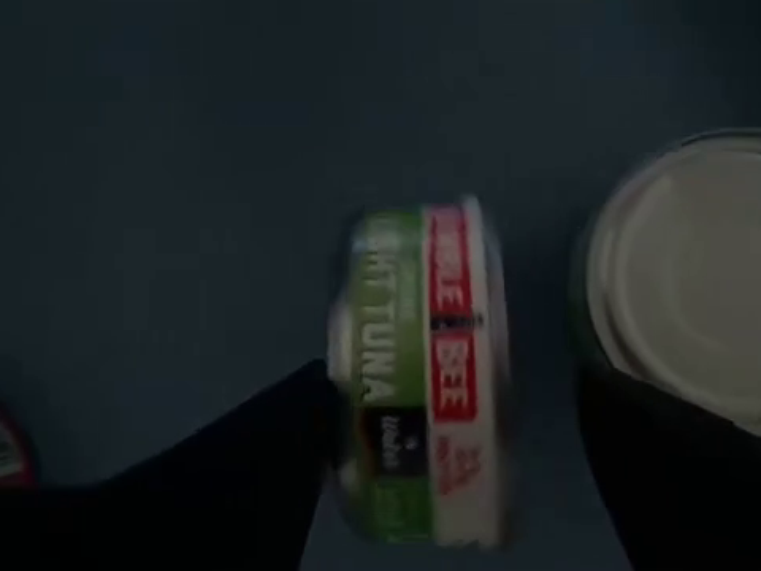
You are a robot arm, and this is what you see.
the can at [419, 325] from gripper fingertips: 0.025 m.
